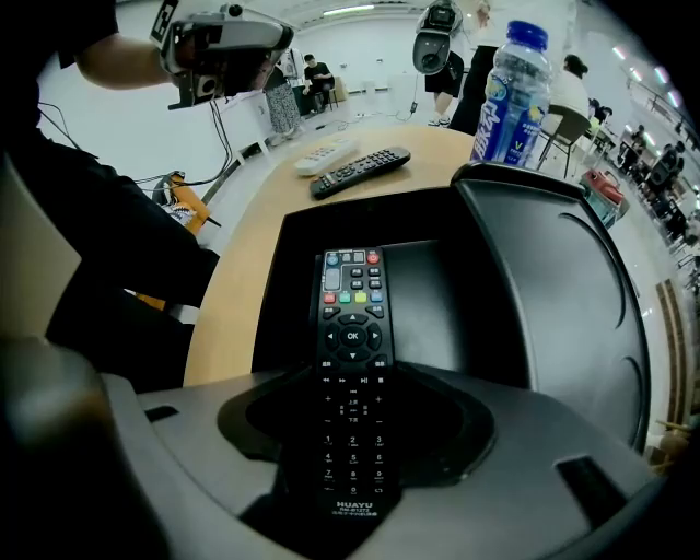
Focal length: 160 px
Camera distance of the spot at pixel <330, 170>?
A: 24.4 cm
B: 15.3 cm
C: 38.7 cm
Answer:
A
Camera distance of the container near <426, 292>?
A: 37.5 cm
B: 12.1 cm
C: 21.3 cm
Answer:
B
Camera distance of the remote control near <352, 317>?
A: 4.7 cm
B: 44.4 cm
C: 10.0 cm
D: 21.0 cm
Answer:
C
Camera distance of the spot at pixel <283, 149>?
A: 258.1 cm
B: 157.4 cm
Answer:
B
